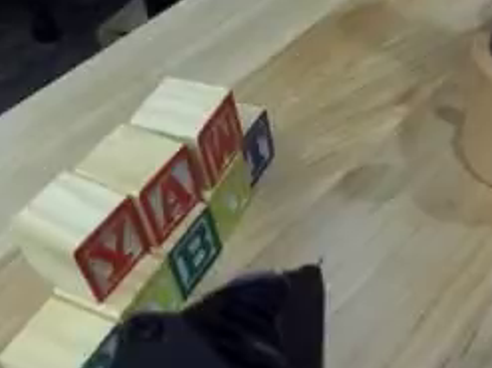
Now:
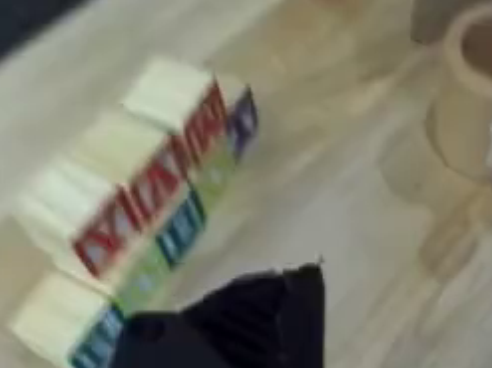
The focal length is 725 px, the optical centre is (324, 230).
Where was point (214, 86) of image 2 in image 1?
[229, 99]
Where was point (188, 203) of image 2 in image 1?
[202, 223]
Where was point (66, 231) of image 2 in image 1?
[68, 243]
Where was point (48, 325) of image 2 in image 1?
[45, 353]
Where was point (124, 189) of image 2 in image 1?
[133, 199]
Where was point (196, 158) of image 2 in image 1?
[211, 175]
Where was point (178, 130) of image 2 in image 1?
[192, 140]
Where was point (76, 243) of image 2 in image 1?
[78, 254]
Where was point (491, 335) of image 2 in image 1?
out of view
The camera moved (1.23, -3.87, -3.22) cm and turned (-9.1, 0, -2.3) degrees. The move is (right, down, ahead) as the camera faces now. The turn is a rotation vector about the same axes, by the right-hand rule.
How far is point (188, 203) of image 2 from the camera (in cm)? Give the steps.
Match in image 1: (202, 223)
Lens distortion: small
Corrected for the turn = (202, 223) rotated by (9.1, 0, 2.3) degrees = (203, 102)
Parallax in y = 102 - 203 = -101 px
Pixels from centre = 102 - 230 = -128 px
Depth = (focal length * move down - pixels from centre * move ahead) / parallax = (725 * (-3.87) - (-128) * (-3.22)) / (-101) = (-2805.75 - 412.16) / (-101) = -3217.91 / (-101) = 31.9 cm
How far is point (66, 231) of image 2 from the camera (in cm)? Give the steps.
Match in image 1: (68, 243)
Lens distortion: small
Corrected for the turn = (68, 243) rotated by (9.1, 0, 2.3) degrees = (67, 117)
Parallax in y = 117 - 231 = -114 px
Pixels from centre = 117 - 230 = -113 px
Depth = (focal length * move down - pixels from centre * move ahead) / parallax = (725 * (-3.87) - (-113) * (-3.22)) / (-114) = (-2805.75 - 363.86) / (-114) = -3169.61 / (-114) = 27.8 cm
